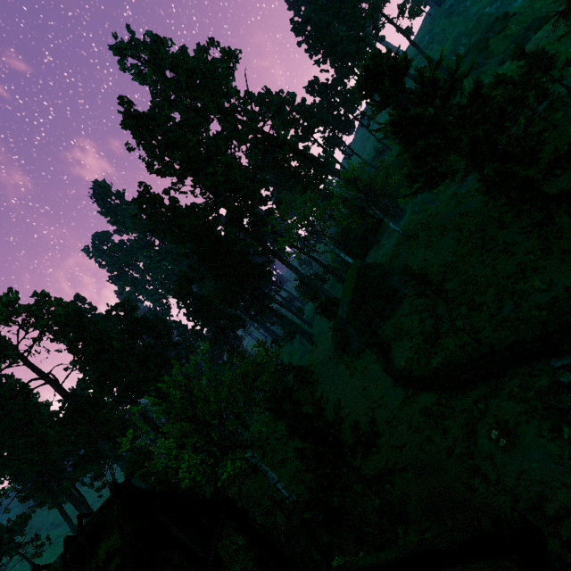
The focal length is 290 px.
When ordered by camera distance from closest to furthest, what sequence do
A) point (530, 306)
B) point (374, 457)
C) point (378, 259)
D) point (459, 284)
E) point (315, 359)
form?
point (530, 306)
point (374, 457)
point (459, 284)
point (315, 359)
point (378, 259)

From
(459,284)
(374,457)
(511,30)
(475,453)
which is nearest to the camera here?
(475,453)

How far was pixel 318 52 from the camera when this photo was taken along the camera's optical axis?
179 ft

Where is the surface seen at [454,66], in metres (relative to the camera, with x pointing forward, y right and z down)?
(14.99, 8.88, -11.50)

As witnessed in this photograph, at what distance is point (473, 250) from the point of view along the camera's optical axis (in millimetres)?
19828

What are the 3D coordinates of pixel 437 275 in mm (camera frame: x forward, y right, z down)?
(22125, 11788, -795)

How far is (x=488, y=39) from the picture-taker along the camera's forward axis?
46.7 metres

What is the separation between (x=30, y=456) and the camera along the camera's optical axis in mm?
40812

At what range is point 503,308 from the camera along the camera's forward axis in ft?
42.4

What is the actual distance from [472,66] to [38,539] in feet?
264

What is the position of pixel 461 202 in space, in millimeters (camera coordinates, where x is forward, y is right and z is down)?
(25938, 16008, -7579)

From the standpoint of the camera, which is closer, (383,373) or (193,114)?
(383,373)

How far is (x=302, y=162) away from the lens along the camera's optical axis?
1948 inches

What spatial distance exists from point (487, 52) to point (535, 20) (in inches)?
247

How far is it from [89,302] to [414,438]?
68.6 meters

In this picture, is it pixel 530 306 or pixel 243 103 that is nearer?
pixel 530 306

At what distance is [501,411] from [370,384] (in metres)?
11.5

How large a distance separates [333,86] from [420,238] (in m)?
48.6

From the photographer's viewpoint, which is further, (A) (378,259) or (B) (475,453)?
(A) (378,259)

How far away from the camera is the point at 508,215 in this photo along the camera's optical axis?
1142cm

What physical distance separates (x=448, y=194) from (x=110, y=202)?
261ft

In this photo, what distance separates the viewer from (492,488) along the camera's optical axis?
7.95m

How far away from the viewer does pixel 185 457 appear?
11.5m
